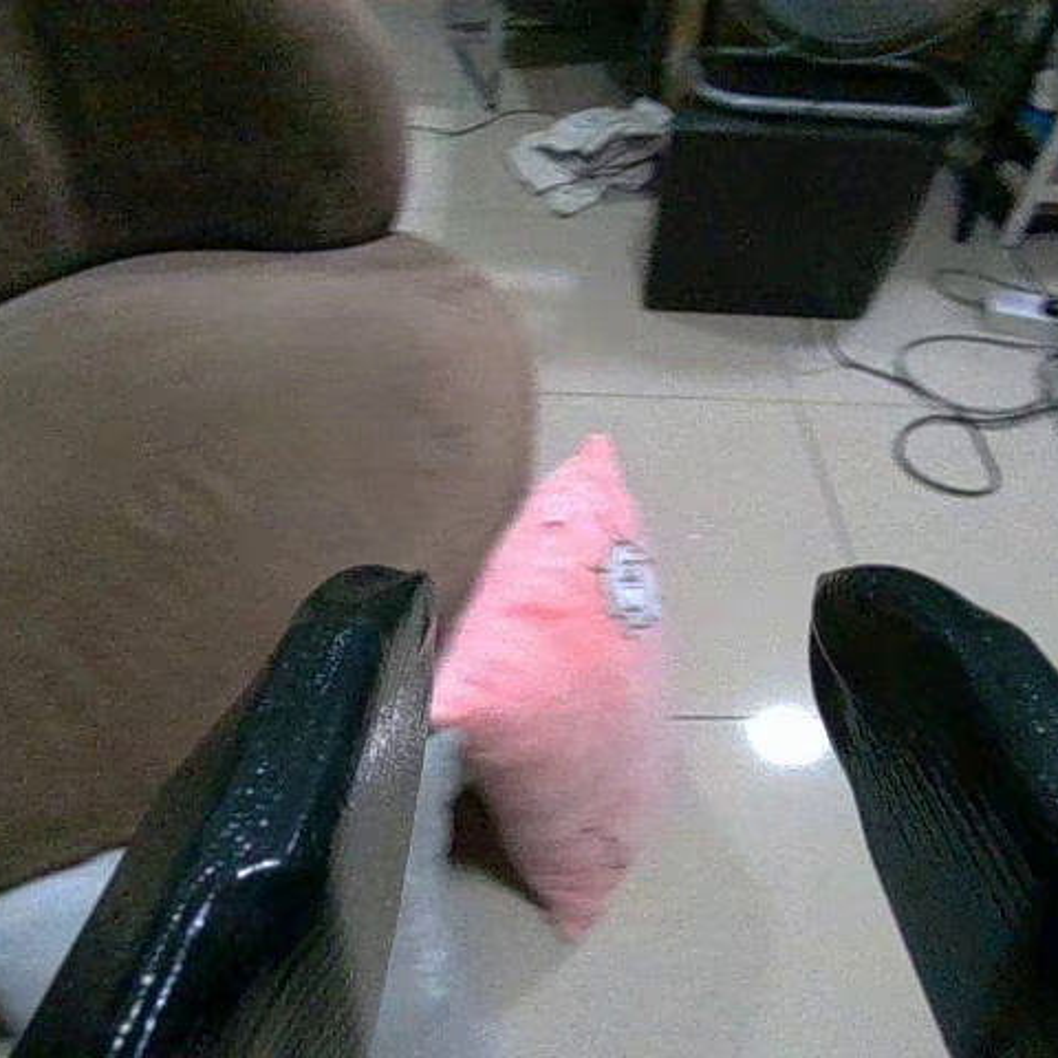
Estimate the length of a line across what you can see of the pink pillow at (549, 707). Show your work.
Actual size: about 37.5 cm
Opposite edges: (534, 492), (566, 934)
Size in pixels = sqrt((566 - 534)^2 + (934 - 492)^2) = 443 px
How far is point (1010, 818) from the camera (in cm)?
6.3
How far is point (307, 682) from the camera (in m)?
0.070
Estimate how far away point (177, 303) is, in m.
0.791
